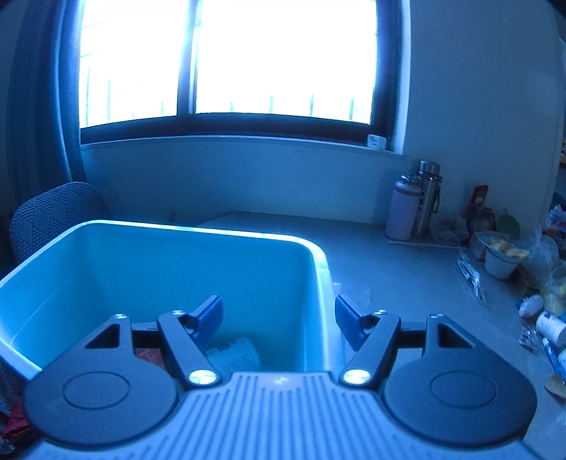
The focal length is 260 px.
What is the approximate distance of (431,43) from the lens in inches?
22.19

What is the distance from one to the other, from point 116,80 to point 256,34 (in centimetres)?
64.5

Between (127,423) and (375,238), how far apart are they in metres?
0.763

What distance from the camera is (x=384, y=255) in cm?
63.9

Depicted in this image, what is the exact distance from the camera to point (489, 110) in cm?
61.3

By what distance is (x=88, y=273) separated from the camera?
0.957 ft

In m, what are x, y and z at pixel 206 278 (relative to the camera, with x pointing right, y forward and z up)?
(-0.087, 0.294, -0.052)

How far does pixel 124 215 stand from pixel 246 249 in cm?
87.9

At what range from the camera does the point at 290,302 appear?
0.291 m

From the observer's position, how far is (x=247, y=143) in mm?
779

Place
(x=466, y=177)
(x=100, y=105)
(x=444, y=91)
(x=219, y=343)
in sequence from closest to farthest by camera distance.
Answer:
(x=219, y=343), (x=444, y=91), (x=466, y=177), (x=100, y=105)

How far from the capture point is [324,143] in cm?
75.6

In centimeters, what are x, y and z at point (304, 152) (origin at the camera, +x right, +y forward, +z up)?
(7.1, 77.4, 25.1)

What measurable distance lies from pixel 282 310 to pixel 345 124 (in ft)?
2.578

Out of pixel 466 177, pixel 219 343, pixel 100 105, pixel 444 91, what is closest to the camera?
pixel 219 343

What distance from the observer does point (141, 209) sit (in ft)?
2.959

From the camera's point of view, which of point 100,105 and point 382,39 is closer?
point 382,39

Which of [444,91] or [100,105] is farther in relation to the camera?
[100,105]

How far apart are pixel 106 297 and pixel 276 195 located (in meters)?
0.617

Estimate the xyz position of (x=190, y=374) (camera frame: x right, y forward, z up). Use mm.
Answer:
(-22, 53, -33)

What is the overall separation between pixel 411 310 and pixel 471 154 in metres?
0.629

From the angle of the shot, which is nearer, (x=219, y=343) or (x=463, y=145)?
(x=219, y=343)

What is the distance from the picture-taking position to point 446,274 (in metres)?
0.552
